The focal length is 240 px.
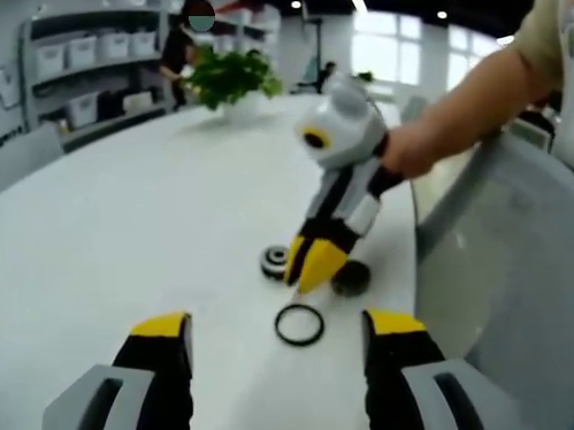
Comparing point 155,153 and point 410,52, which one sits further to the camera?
point 410,52

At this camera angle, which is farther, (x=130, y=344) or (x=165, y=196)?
(x=165, y=196)

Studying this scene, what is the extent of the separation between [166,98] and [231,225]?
7.754 ft

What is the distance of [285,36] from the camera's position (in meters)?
3.962

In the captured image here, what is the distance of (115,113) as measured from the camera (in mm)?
1716

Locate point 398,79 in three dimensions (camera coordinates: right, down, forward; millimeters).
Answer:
(2204, -2553, 3845)

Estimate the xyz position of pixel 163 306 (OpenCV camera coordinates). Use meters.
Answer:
(-0.125, 0.096, 0.217)

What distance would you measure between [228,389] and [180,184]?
0.388m

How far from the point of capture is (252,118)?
0.876 m

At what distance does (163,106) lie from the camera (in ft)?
6.790

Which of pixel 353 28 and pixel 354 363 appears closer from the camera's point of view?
pixel 354 363

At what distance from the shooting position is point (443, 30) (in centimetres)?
294.7

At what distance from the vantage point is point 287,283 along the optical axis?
23.0cm

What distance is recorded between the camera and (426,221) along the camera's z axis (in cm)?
33.3

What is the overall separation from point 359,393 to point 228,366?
0.363 ft

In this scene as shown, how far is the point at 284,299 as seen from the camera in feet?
0.778

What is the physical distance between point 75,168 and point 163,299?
0.674 meters

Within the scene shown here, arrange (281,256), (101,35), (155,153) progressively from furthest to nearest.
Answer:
1. (101,35)
2. (155,153)
3. (281,256)

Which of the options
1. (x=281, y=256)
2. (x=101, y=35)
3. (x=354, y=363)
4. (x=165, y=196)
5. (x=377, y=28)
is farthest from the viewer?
(x=377, y=28)

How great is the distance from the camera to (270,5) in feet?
10.949

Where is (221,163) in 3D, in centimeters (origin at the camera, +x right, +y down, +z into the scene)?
(-14.8, -11.5, 53.1)

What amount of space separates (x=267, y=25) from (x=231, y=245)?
4.468m

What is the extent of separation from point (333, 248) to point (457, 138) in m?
0.191
